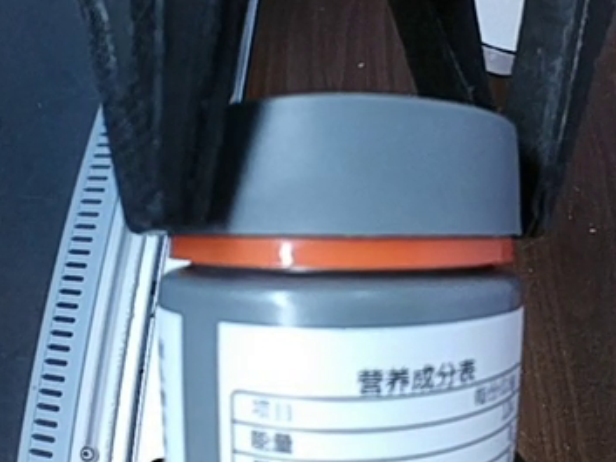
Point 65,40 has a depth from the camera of 21 in.
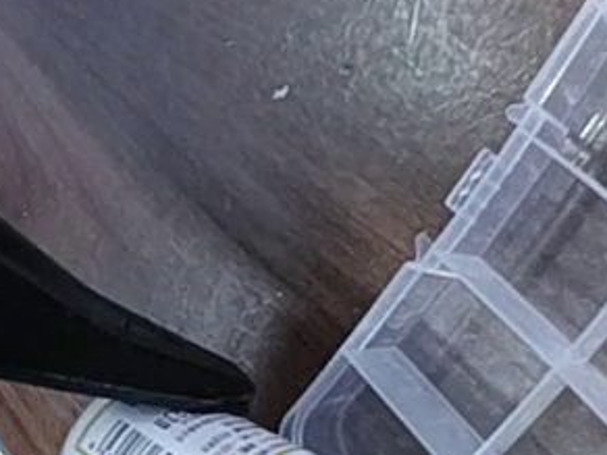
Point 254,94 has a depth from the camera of 7 in.
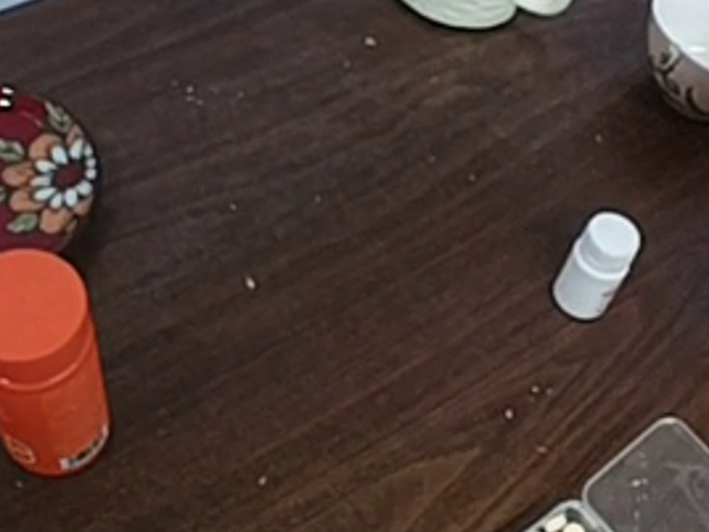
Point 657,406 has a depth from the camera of 18 in.
